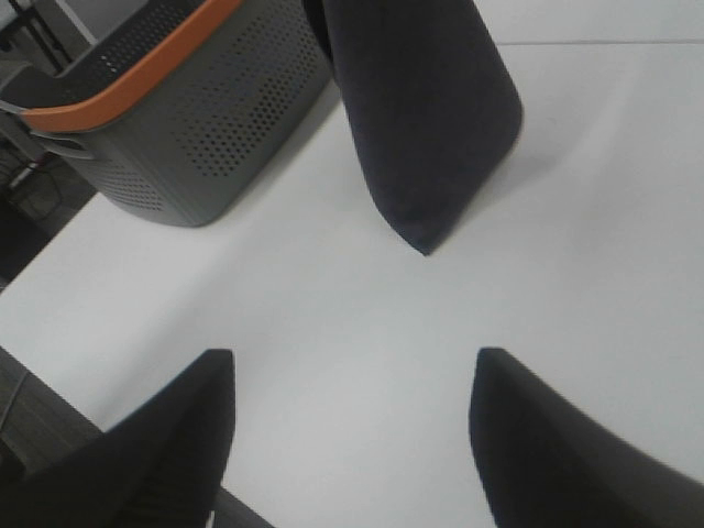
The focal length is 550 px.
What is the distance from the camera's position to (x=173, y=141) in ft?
1.649

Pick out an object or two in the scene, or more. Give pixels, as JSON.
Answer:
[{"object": "towel", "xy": [424, 110]}]

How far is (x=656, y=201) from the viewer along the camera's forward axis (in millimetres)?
389

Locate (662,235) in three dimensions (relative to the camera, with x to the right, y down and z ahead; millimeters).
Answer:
(207, -6, 371)

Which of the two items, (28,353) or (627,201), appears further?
(28,353)

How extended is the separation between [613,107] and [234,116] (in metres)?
0.344

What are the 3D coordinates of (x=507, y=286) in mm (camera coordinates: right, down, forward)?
(110, 29, 391)

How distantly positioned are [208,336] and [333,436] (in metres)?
0.167

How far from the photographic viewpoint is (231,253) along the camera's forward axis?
0.544 metres

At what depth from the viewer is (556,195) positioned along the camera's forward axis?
425mm

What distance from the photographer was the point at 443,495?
31.9cm

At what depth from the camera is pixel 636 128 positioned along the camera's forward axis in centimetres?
44.0

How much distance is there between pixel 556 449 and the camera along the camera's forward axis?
0.262 feet

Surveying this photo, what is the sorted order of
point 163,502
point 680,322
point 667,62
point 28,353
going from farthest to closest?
point 28,353 → point 667,62 → point 680,322 → point 163,502

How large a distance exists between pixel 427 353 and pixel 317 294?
0.393 feet

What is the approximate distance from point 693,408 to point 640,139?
8.58 inches

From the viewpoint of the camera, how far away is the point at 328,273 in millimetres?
474
